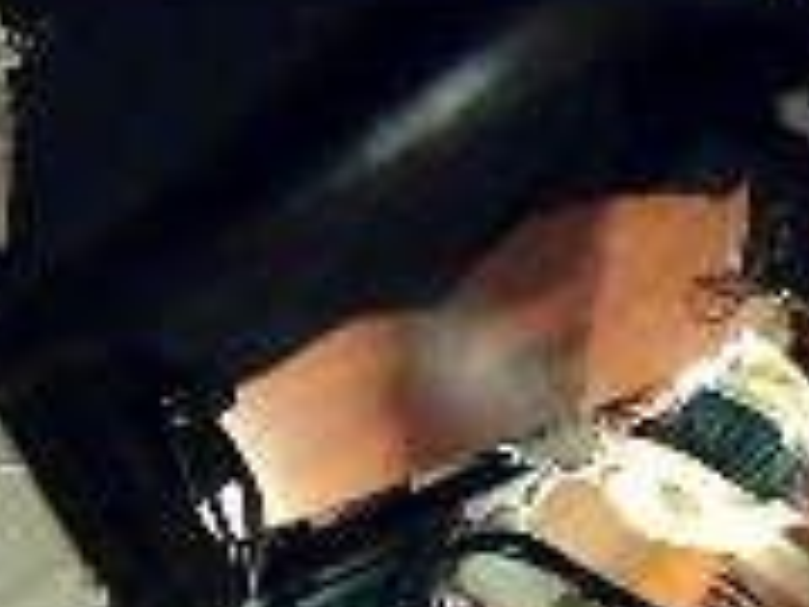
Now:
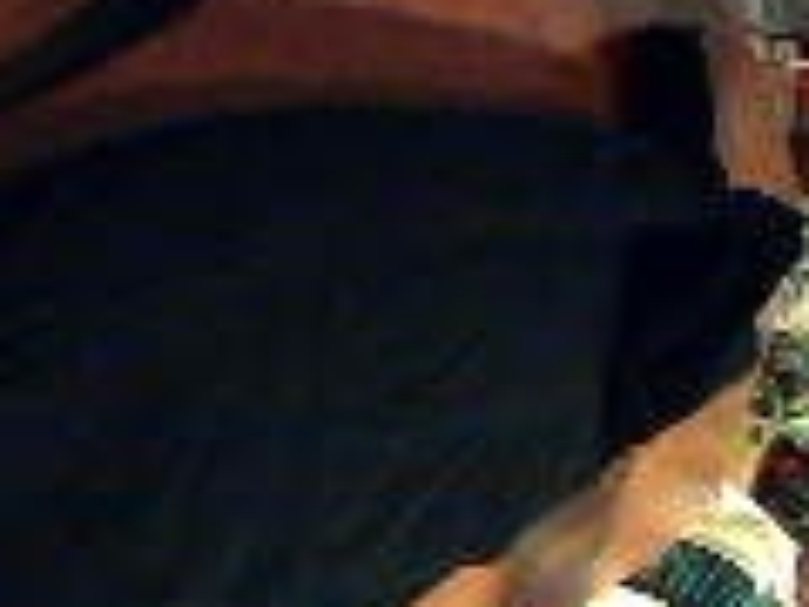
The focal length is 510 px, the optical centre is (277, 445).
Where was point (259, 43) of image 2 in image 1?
out of view
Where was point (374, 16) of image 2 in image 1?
out of view
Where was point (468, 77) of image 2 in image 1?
out of view
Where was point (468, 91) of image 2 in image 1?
out of view
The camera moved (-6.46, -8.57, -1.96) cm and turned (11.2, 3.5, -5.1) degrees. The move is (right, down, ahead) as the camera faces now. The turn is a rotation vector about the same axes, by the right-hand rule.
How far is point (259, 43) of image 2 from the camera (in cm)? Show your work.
Same point in image 1: out of view, so can't triangulate
Depth ≈ 11.5 cm
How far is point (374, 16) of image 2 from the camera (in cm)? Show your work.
Same point in image 1: out of view, so can't triangulate
Depth ≈ 12.5 cm
